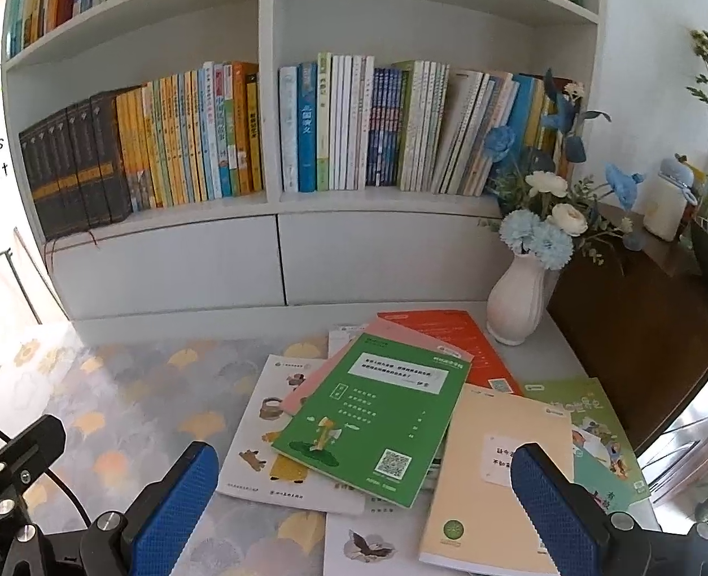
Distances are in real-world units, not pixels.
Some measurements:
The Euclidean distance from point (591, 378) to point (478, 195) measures 36.0 centimeters.
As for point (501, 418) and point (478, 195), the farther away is point (478, 195).
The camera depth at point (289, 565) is 24.8 centimeters.
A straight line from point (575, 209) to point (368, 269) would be 34.0 centimeters long.
